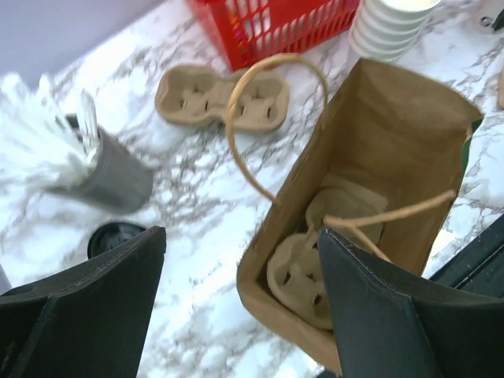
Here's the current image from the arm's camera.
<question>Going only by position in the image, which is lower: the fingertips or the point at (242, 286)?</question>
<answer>In the image, the point at (242, 286) appears lower than the fingertips.</answer>
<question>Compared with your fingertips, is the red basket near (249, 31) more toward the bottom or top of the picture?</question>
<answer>The red basket near (249, 31) is closer to the top edge than the fingertips.</answer>
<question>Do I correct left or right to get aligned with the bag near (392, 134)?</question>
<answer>Right, as far as I can tell.</answer>
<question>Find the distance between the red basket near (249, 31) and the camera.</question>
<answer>Estimated at 43.9 centimetres.</answer>
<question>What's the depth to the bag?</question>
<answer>About 32.6 centimetres.</answer>
